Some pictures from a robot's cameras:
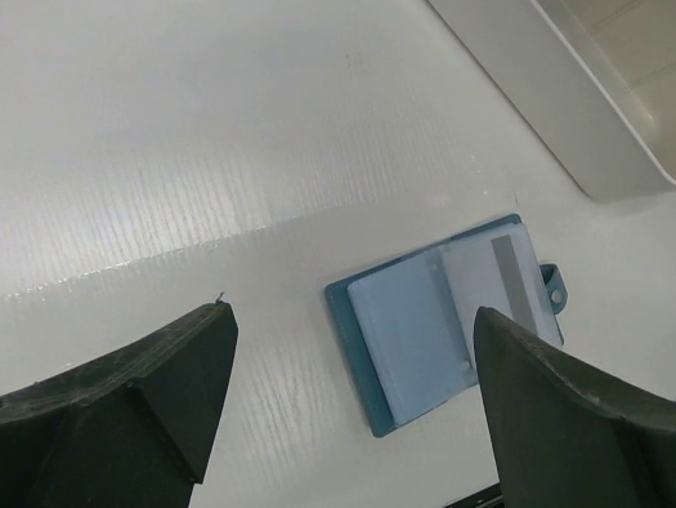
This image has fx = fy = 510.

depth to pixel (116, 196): 0.305 meters
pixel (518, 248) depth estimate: 0.348 meters
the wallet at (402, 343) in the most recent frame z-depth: 0.325 meters
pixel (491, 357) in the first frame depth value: 0.124 meters
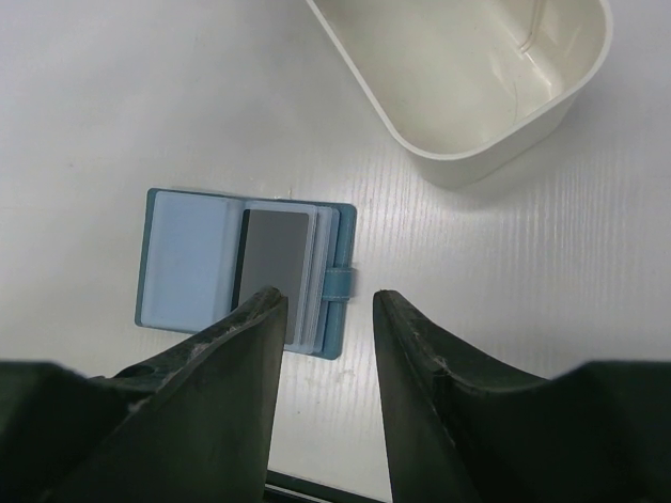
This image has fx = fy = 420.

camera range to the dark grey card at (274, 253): 0.280 meters
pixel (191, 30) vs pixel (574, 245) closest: Pixel (574, 245)
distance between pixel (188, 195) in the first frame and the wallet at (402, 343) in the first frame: 0.163 meters
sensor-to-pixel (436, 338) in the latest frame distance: 0.095 meters
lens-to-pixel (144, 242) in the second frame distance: 0.300 meters
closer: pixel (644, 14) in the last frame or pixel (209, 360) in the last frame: Pixel (209, 360) in the last frame
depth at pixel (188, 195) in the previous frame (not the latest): 0.314 meters
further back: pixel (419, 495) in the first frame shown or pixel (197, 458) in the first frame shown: Pixel (419, 495) in the first frame shown
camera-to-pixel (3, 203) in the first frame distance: 0.293 meters
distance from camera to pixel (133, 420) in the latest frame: 0.046 meters
